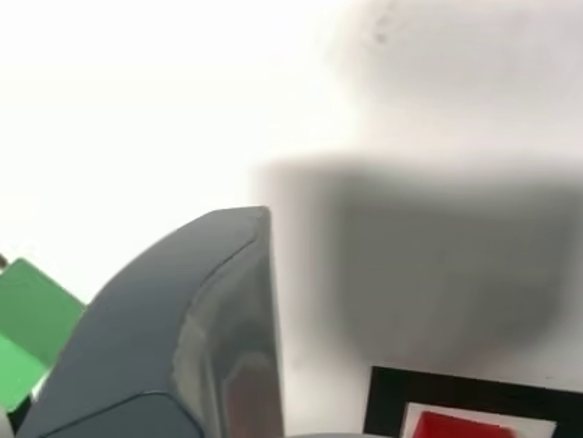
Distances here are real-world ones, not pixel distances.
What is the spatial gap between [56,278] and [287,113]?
0.129 metres

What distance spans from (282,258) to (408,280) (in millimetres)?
49

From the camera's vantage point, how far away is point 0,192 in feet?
0.745

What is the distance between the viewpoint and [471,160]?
19.2cm

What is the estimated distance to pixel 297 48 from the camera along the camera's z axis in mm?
185

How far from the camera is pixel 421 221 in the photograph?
20.5 centimetres

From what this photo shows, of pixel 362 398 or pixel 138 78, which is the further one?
pixel 362 398

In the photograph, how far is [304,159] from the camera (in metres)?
0.201

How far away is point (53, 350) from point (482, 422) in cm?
18.4

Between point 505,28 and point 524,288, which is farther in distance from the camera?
point 524,288

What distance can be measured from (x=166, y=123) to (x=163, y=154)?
12mm

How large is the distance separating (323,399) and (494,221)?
0.362ft

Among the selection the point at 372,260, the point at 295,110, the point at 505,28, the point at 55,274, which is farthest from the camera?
the point at 55,274

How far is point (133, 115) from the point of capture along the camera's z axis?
0.668 feet

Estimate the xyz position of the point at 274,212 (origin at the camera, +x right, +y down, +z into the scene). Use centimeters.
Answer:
(-0.7, -0.2, 21.2)

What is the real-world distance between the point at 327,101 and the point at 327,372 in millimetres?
118

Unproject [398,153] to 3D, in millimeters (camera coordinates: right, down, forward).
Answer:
(36, -22, 195)

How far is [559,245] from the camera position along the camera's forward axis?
0.658ft

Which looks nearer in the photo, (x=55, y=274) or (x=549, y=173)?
(x=549, y=173)

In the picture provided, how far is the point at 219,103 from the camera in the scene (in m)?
0.197

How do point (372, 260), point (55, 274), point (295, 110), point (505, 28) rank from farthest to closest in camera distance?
point (55, 274), point (372, 260), point (295, 110), point (505, 28)

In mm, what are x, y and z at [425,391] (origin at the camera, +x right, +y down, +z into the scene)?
(57, 74, 239)

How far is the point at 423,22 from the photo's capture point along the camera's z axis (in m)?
0.176
